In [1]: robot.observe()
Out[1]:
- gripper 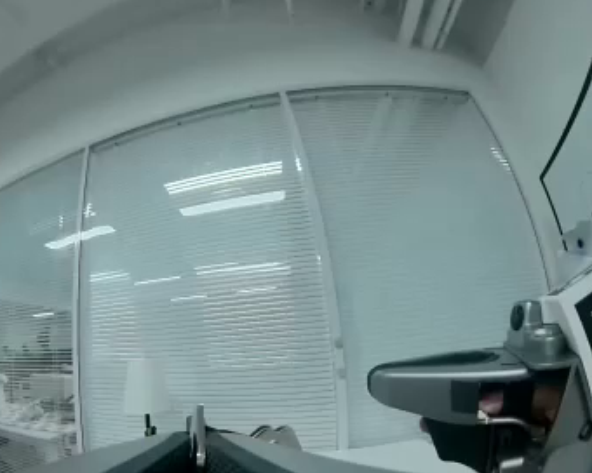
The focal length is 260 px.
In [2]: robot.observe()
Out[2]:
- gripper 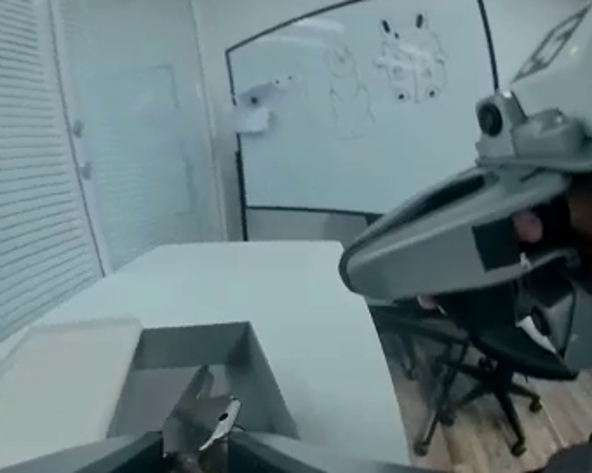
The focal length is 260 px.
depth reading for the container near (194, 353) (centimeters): 25.1
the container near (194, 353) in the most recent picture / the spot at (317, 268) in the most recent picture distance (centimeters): 39.4
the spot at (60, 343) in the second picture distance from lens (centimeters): 16.9
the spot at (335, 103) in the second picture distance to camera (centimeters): 119.4
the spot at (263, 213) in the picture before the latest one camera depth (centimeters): 112.9
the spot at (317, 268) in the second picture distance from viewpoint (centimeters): 60.9
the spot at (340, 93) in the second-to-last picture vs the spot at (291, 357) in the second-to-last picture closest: spot at (291, 357) in the second-to-last picture
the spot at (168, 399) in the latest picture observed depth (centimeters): 20.4
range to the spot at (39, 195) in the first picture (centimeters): 110.9
